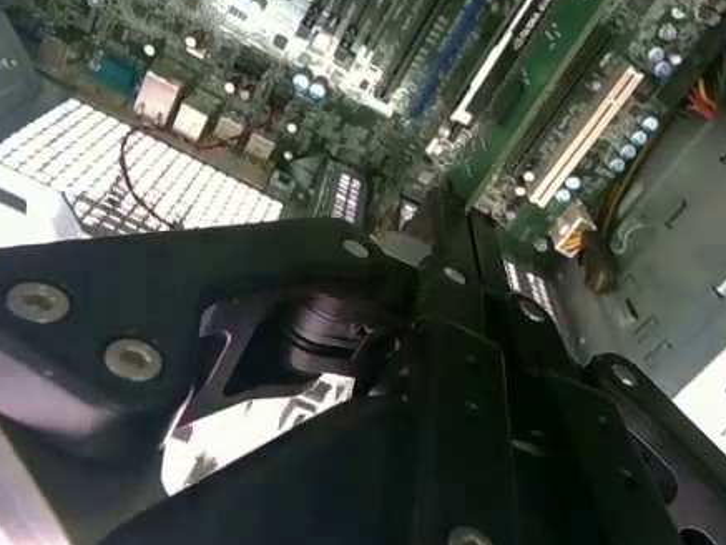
Tell me whether the surface at (65,35) is closer to the camera than the surface at (72,427).
=> Nope.
How far is the surface at (326,115) located from the surface at (190,333)? Use centimeters. A rough figure will do. Just the number.
=> 29
Quick one: depth of the surface at (686,183)? Use centimeters. A rough figure will do. Just the number.
=> 31
